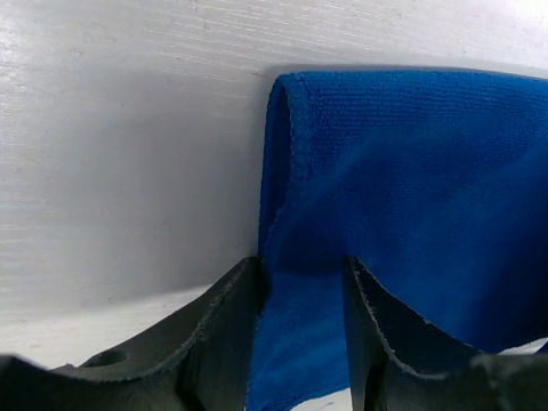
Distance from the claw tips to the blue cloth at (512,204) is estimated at 3 inches.
